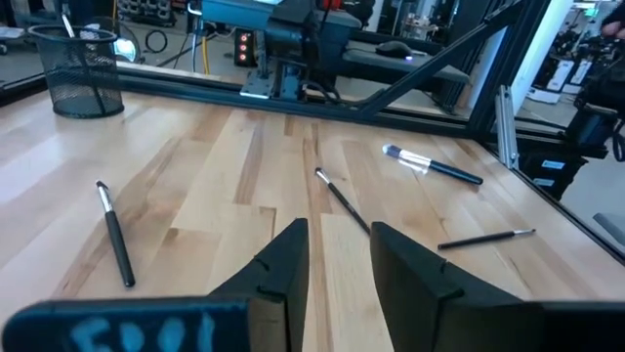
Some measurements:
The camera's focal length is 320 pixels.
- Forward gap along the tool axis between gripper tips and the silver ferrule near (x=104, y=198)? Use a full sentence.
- Measured along the approach axis, the fingertips are short of the silver ferrule near (x=104, y=198) by 15.1 centimeters.
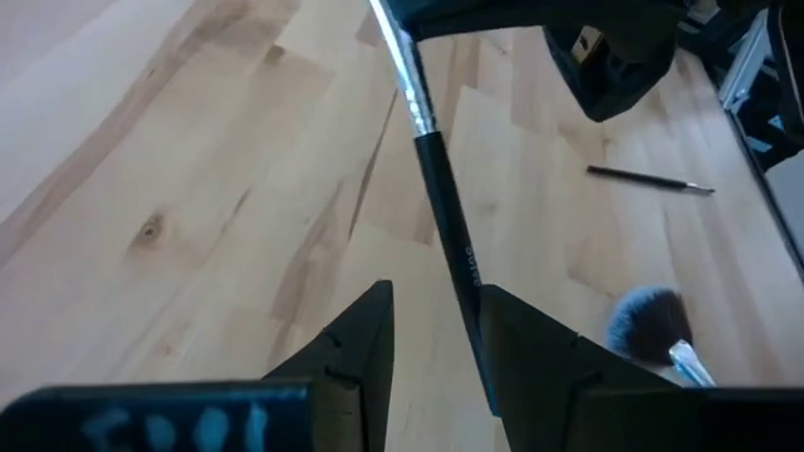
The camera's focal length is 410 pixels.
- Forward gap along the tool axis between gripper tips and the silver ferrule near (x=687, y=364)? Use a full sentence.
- Measured along the approach axis, the fingertips are short of the silver ferrule near (x=687, y=364) by 9.0 centimeters.
